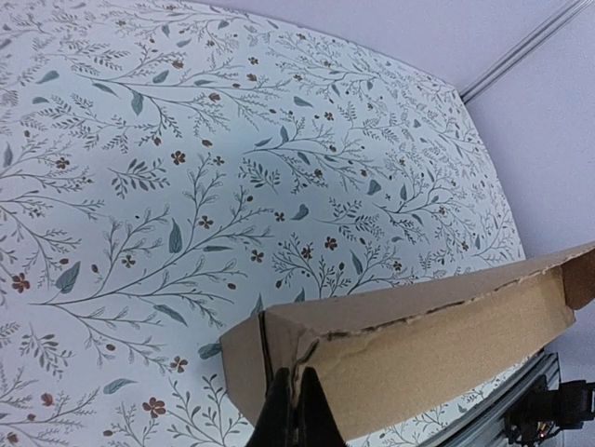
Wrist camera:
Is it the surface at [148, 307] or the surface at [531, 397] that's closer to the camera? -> surface at [148, 307]
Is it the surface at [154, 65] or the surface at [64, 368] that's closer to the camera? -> surface at [64, 368]
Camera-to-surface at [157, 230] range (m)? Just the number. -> 0.286
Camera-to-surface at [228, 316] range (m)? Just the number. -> 0.286
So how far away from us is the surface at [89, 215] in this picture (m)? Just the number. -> 0.260
